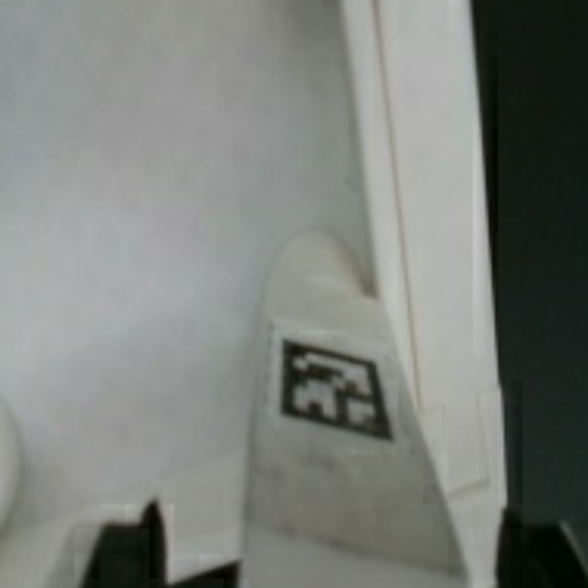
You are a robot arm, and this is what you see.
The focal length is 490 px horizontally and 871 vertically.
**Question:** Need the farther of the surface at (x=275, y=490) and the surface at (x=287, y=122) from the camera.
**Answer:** The surface at (x=287, y=122) lies farther out.

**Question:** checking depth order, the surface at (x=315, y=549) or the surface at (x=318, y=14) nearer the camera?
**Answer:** The surface at (x=315, y=549), I think.

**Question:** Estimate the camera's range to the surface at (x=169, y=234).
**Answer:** That's 148 mm.

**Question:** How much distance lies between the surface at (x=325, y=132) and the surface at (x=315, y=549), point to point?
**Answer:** roughly 87 mm

